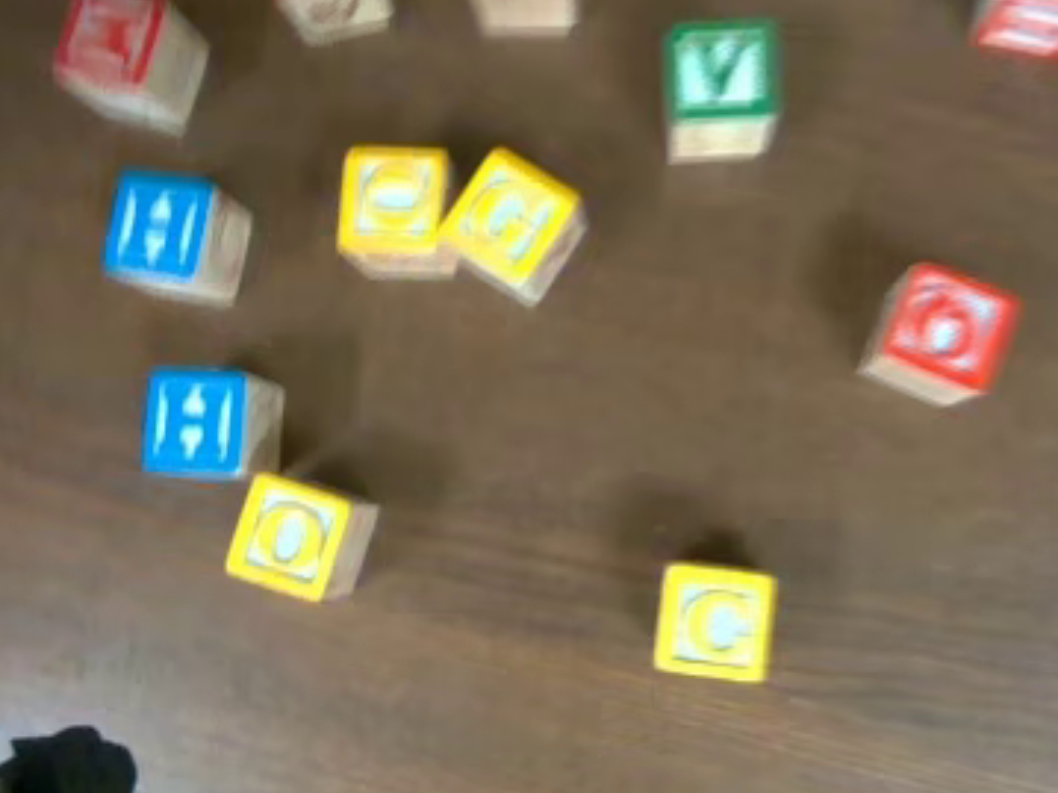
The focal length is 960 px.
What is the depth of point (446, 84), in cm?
31.6
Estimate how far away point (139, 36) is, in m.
0.291
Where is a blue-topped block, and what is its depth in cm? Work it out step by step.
Position in the image: (210, 420)
Opposite edges: (212, 369), (212, 479)
Span in pixels = 479 - 369 = 110 px
True span ~ 3.2 cm
Distance = focal length * true span / span in pixels = 960 * 3.2 / 110 = 27.9 cm
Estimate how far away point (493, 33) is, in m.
0.317
